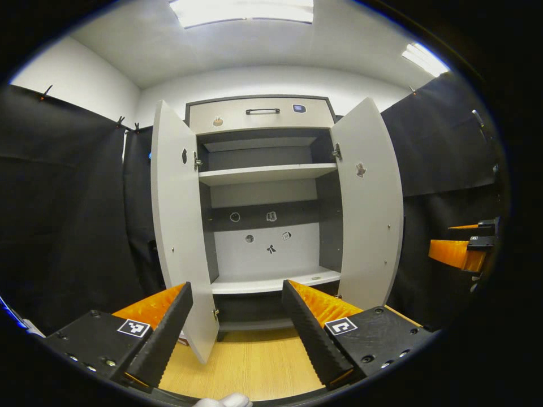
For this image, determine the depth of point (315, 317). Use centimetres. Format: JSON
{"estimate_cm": 8.3}
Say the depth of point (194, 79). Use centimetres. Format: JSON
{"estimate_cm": 147.7}
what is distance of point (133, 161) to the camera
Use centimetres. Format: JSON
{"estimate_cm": 86.2}
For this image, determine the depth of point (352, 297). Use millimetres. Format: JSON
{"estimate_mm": 449}
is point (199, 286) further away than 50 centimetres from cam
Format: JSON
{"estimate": false}
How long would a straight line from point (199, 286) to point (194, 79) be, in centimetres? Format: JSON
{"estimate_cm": 225.9}
